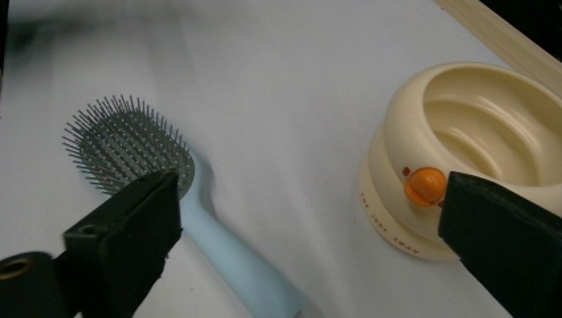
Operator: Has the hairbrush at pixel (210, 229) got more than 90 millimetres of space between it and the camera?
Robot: Yes
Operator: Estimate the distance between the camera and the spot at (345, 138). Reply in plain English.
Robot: Looks like 258 millimetres.
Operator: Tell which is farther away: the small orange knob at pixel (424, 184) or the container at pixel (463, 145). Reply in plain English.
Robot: The container sits farther back.
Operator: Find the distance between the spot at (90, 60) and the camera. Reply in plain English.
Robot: About 300 millimetres from the camera.
